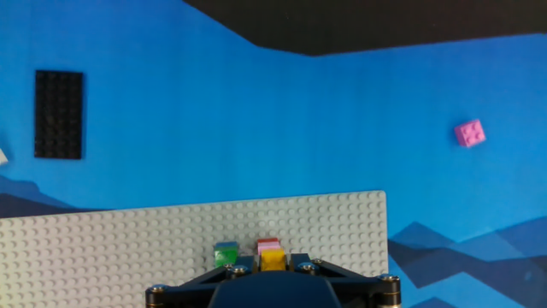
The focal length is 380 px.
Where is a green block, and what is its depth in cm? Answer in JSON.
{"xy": [225, 252], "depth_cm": 28.1}
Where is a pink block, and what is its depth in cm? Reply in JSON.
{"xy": [470, 133], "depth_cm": 30.1}
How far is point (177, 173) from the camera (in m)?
0.291
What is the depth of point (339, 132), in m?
0.300
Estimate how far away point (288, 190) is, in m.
0.300
